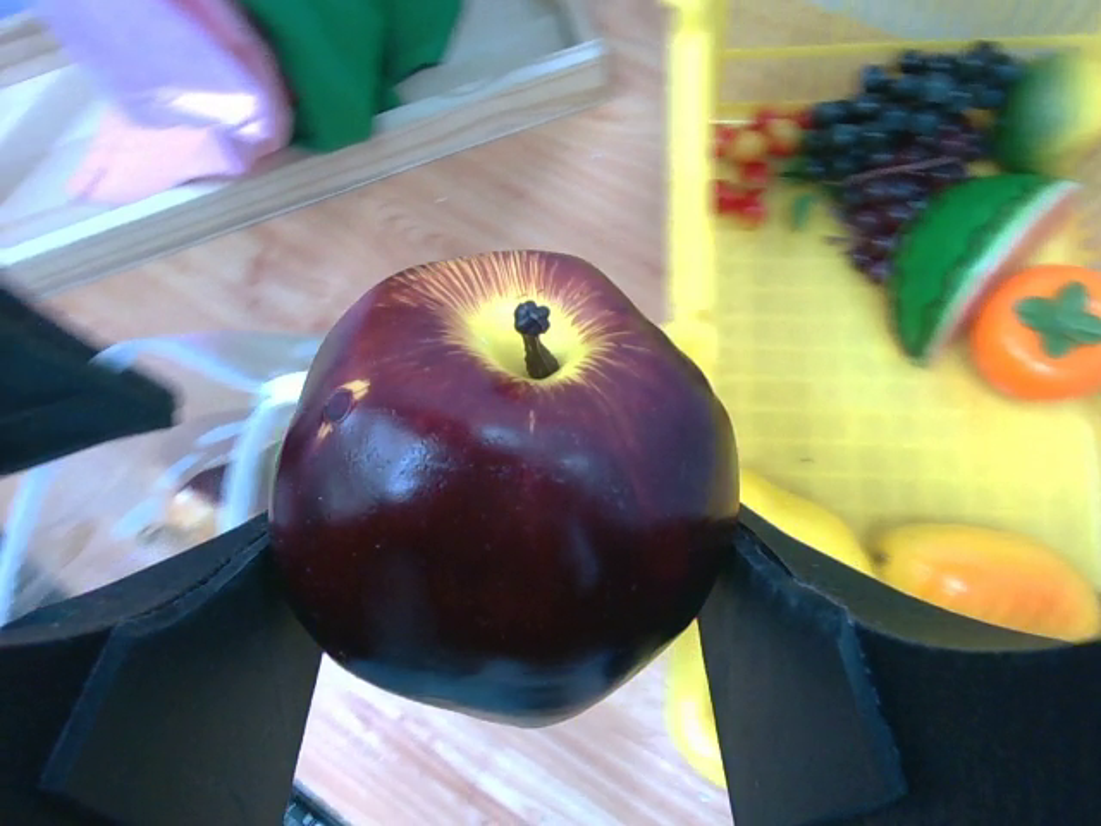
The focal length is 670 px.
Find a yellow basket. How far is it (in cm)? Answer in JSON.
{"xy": [885, 439], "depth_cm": 44.8}
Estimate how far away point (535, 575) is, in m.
0.09
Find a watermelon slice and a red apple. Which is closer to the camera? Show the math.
Watermelon slice: at (984, 224), depth ≈ 40.2 cm
Red apple: at (506, 491), depth ≈ 8.9 cm
Depths: 8.9 < 40.2
Closer: red apple
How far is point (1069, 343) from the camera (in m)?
0.39
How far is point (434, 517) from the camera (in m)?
0.09
